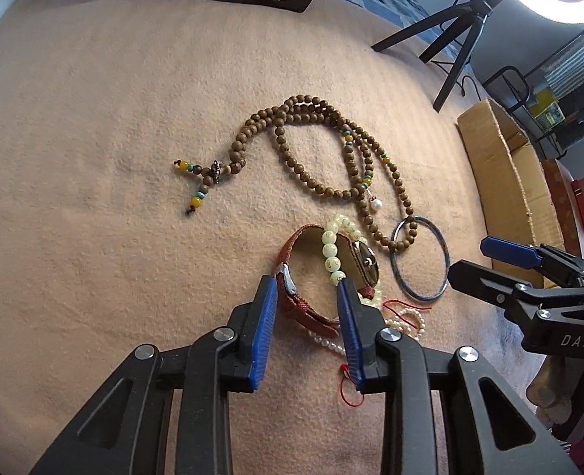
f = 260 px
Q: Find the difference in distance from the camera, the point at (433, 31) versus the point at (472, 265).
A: approximately 370mm
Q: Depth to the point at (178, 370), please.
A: approximately 67mm
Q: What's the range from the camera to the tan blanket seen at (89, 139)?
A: approximately 124mm
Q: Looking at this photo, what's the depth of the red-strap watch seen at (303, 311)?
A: approximately 130mm
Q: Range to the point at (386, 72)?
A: approximately 266mm
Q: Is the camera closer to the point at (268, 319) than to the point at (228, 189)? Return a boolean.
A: true
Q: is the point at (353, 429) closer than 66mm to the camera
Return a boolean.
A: false
